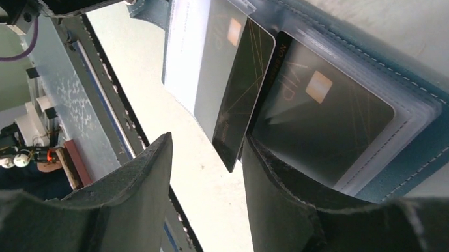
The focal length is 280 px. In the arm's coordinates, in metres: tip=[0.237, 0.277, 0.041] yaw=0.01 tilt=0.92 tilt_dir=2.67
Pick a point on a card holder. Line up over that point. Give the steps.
Card holder: at (444, 130)
Going straight down, the gripper lands at: (226, 129)
Offset right in the picture ≈ 0.086 m
Offset up in the picture ≈ 0.039 m
Picture right, in the arm's axes = (cos(yaw), sin(yaw)) = (cos(0.01), sin(0.01)) = (1.000, 0.010)
Picture up, in the arm's axes = (-sin(yaw), cos(yaw)) = (-0.010, 1.000)
Move = offset right * picture right + offset up * picture up = 0.086 * (1.000, 0.010) + 0.039 * (-0.010, 1.000) = (0.086, 0.040) m
New position = tip + move = (0.237, 0.277) + (0.086, 0.040) = (0.323, 0.317) m
Length of the move = sqrt(0.086^2 + 0.040^2) = 0.095 m
Lined up before the move (within 0.02 m)? 0.095 >= 0.02, so no
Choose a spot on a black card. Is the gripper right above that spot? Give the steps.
Black card: at (323, 117)
Going straight down, the gripper lands at: (226, 129)
Offset right in the picture ≈ 0.050 m
Offset up in the picture ≈ 0.030 m
Picture right, in the arm's axes = (cos(yaw), sin(yaw)) = (cos(0.01), sin(0.01)) = (1.000, 0.010)
Picture up, in the arm's axes = (-sin(yaw), cos(yaw)) = (-0.010, 1.000)
Move = offset right * picture right + offset up * picture up = 0.050 * (1.000, 0.010) + 0.030 * (-0.010, 1.000) = (0.050, 0.030) m
New position = tip + move = (0.237, 0.277) + (0.050, 0.030) = (0.287, 0.307) m
Length of the move = sqrt(0.050^2 + 0.030^2) = 0.058 m
Lined up (within 0.02 m)? 0.058 >= 0.02, so no
